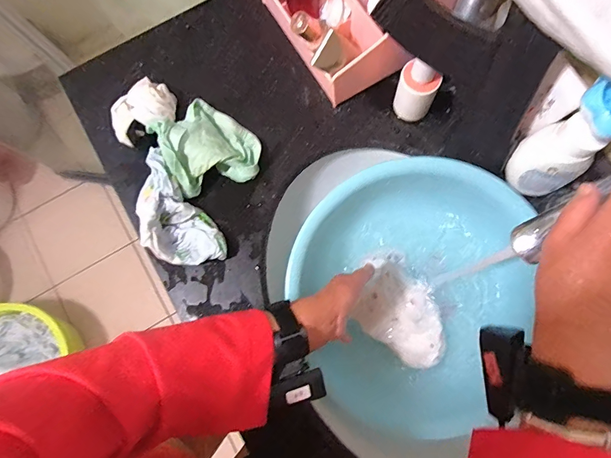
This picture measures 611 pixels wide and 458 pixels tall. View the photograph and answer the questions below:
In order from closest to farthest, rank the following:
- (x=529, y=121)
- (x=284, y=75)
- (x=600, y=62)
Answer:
1. (x=600, y=62)
2. (x=529, y=121)
3. (x=284, y=75)

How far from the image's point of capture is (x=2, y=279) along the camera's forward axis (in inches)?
56.52

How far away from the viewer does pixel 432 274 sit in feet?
1.77

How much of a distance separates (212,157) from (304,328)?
0.831 ft

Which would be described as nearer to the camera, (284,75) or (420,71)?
(420,71)

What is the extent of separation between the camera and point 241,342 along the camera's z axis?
33.7 cm

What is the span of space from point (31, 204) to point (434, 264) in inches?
59.89

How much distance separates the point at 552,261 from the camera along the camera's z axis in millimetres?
255

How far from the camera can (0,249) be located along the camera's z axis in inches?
56.46

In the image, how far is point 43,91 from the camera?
1509 millimetres

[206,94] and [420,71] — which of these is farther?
[206,94]

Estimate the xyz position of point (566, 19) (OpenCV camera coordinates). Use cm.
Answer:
(21.1, -17.0, 28.4)

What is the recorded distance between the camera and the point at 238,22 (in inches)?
22.44

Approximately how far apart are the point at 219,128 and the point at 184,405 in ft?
1.20

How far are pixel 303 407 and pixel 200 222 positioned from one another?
0.34m

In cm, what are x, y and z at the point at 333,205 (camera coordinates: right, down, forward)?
(3.8, -3.1, 48.5)

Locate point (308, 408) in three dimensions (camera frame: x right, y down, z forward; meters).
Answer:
(0.007, 0.289, 0.594)

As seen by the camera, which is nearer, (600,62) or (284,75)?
(600,62)

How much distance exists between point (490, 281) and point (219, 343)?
16.32 inches

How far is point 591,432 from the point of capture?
0.22 meters

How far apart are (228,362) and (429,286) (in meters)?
0.33

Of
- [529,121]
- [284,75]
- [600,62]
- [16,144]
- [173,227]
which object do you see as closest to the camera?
[600,62]

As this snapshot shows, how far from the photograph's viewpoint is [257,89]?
0.56m
